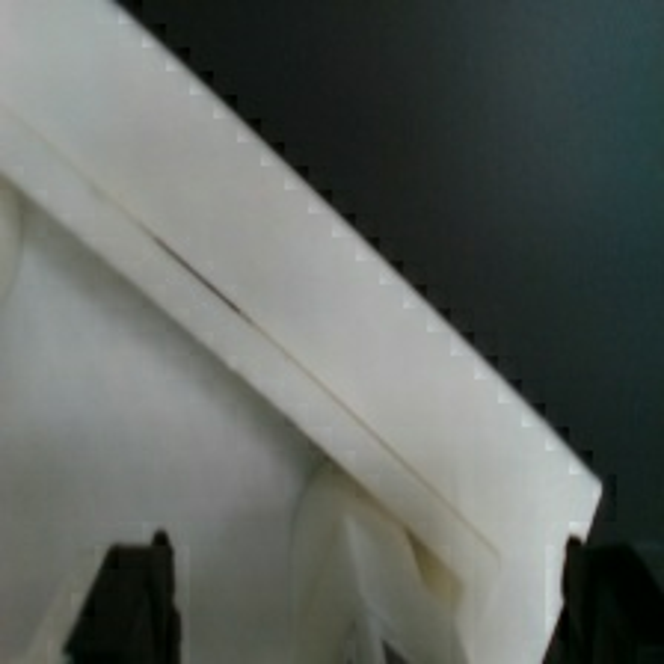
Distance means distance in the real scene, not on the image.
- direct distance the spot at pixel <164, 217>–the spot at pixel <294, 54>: 0.046m.
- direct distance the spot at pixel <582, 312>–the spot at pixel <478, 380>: 0.054m.
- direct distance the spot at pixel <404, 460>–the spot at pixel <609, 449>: 0.081m.
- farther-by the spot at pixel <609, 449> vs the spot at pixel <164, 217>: 0.054m.
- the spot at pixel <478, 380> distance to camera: 0.108m.
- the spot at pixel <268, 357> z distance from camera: 0.101m.
